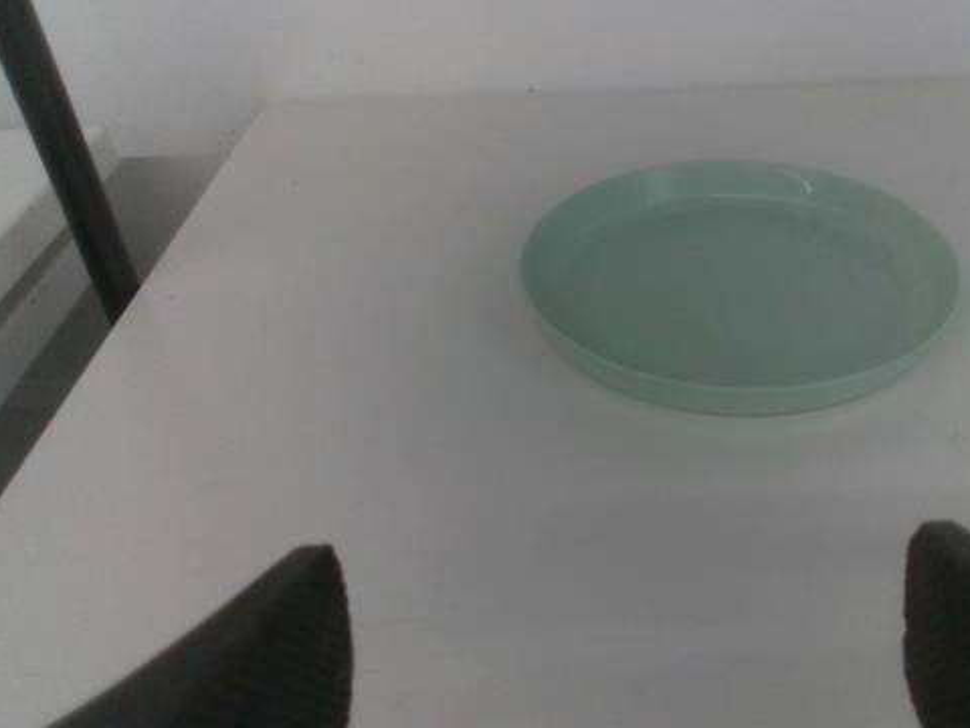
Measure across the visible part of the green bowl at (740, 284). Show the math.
Real size: about 18.5 cm
Edge pixels: (524, 288), (958, 288)
Size in the image = 958 - 524 = 434 px
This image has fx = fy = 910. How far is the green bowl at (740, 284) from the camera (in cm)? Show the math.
Depth = focal length * real size / size in the image = 910 * 18.5 / 434 = 38.8 cm
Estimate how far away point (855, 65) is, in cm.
59.6
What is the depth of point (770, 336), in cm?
38.1
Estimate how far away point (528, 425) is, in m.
0.346
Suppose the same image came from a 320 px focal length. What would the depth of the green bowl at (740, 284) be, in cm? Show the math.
Depth = focal length * real size / size in the image = 320 * 18.5 / 434 = 13.6 cm
